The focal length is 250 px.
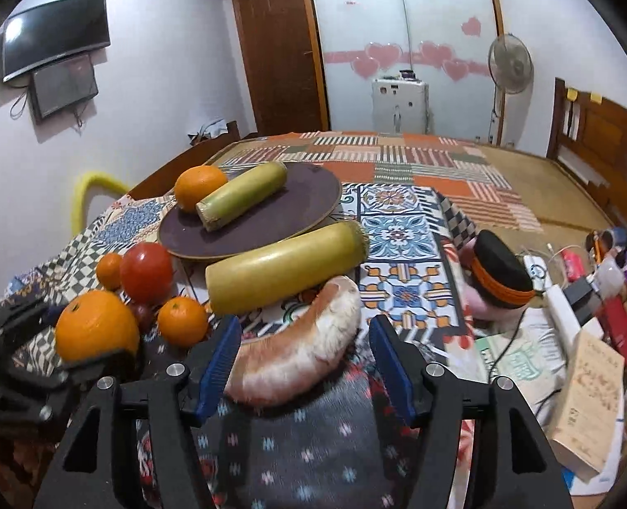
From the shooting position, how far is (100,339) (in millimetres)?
101

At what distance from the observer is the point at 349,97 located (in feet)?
5.793

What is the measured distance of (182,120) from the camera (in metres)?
1.617

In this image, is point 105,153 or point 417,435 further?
point 105,153

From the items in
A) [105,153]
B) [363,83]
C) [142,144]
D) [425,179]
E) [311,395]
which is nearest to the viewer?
[311,395]

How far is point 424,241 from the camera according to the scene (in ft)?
0.663

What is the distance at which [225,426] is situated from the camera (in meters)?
0.106

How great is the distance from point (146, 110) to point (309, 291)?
182.7cm

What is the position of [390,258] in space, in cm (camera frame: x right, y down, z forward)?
(6.1, 0.3, 19.4)

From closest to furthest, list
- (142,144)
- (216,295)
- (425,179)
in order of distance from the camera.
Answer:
(216,295) < (425,179) < (142,144)

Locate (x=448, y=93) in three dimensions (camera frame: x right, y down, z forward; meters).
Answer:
(1.076, -1.261, 1.498)

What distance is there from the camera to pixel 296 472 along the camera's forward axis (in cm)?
8.7

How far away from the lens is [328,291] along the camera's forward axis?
153 mm

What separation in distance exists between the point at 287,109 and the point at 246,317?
9.246 ft

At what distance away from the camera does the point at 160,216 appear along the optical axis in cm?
31.6

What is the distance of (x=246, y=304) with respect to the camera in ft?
0.494

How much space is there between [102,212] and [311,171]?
1.414m

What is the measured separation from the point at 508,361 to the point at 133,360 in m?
0.405

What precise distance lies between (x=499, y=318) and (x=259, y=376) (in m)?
0.358

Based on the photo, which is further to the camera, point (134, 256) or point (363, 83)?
point (363, 83)

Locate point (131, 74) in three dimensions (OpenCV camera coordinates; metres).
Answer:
(-1.152, -1.175, 1.003)

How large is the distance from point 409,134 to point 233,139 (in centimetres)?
96.6

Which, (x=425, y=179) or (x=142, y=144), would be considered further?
(x=142, y=144)
